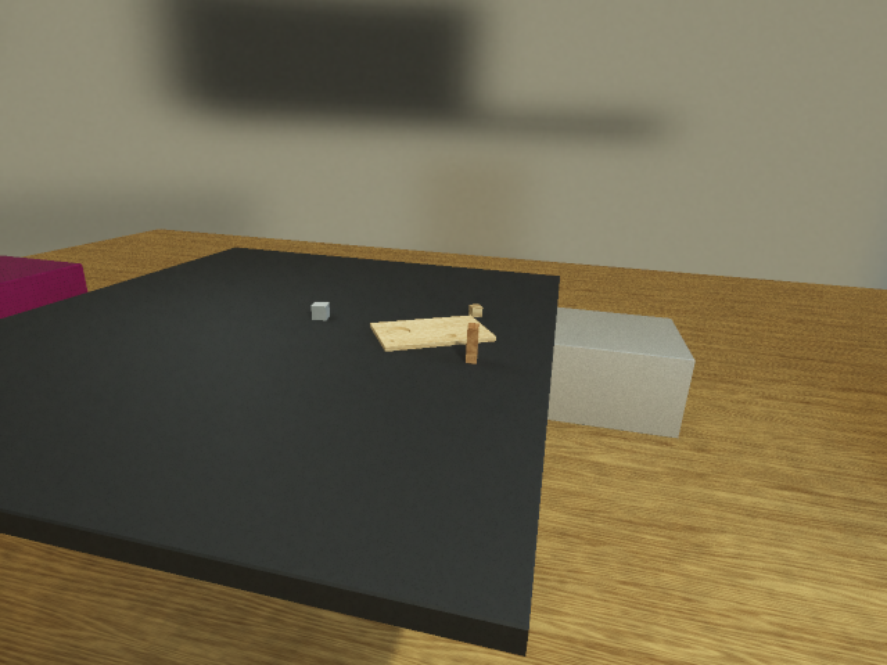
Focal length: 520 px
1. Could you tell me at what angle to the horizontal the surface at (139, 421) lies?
about 0 deg
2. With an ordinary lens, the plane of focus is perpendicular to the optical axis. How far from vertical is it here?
about 20 deg
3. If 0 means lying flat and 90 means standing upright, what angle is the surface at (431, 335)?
about 1 deg
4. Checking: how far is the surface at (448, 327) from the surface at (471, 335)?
about 15 centimeters
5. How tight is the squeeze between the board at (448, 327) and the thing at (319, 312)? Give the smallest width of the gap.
about 9 centimeters
